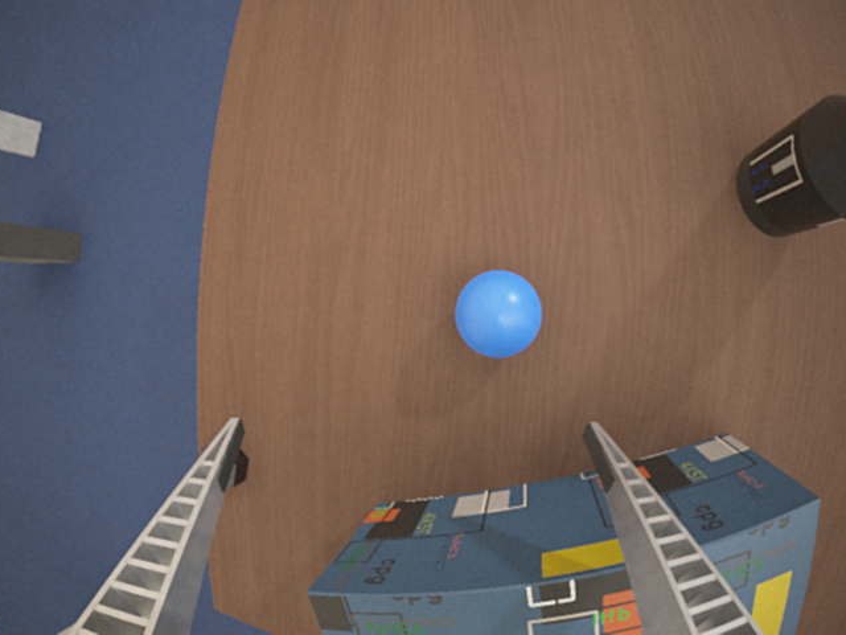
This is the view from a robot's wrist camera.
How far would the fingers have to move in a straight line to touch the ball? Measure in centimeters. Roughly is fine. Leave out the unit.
6

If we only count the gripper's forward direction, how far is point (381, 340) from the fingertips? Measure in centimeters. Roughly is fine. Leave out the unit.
9

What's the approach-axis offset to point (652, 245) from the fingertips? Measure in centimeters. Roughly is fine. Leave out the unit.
8

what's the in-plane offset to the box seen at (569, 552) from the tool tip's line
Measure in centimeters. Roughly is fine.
5 to the right / 4 down

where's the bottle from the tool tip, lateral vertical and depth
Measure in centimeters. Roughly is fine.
14 to the right / 9 up / 2 forward

